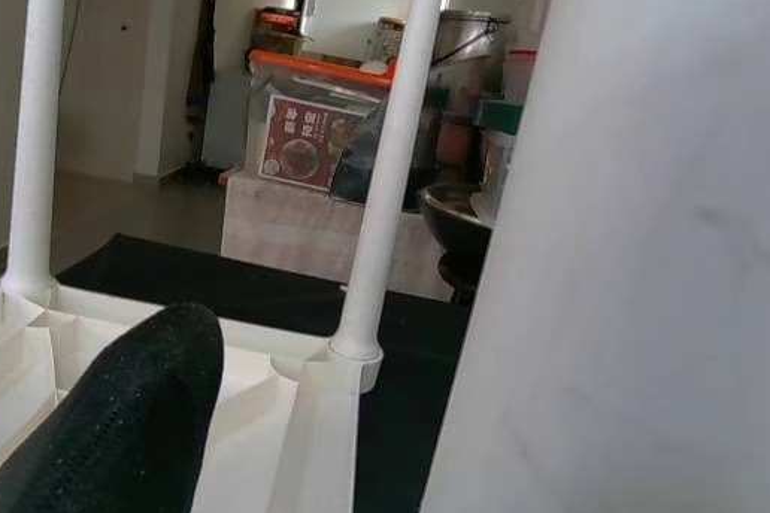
Q1. If a scanner read this picture from top to bottom, which of the white tube or the red poster would get scanned last?
A1. The white tube

Q2. Should a gripper that must stay clear of the red poster avoid moving left from the white tube, as seen by the camera?
A2. No

Q3. Is the sign of range_to(the white tube) minus range_to(the red poster) positive or negative?
A3. Negative

Q4. To focus on the white tube instead of the red poster, should a photographer set the lens nearer or farther?
A4. Nearer

Q5. Which way, left or right, should the white tube be pushed, as seen from the camera, to bring it to the middle of the picture?
A5. Right

Q6. If a loop walks image rows from top to bottom, which of the white tube or the red poster does it hit last?
A6. The white tube

